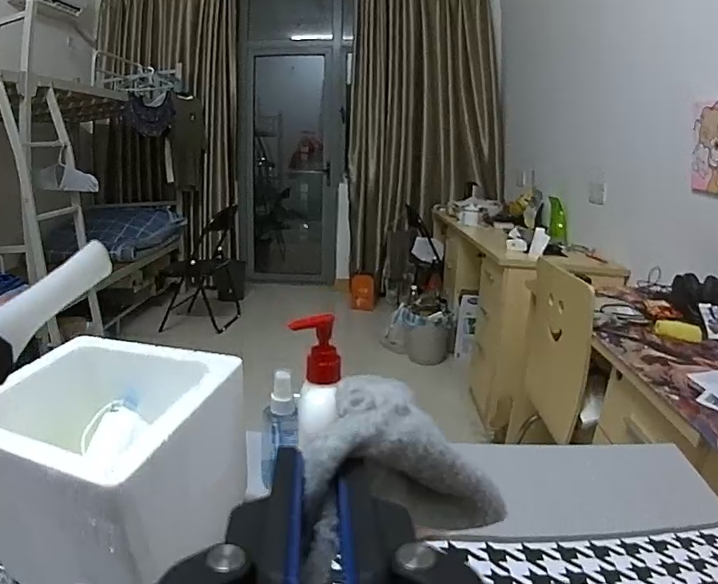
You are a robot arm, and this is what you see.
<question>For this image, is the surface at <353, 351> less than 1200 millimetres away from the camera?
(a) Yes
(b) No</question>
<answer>(b) No</answer>
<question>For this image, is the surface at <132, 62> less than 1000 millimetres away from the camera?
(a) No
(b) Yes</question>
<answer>(a) No</answer>
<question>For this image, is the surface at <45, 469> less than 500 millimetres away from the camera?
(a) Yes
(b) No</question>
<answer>(a) Yes</answer>
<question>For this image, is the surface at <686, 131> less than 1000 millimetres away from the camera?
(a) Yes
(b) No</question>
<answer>(b) No</answer>
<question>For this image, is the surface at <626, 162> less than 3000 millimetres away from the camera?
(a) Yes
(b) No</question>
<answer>(a) Yes</answer>
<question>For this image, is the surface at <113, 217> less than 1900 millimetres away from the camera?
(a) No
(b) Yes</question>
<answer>(a) No</answer>
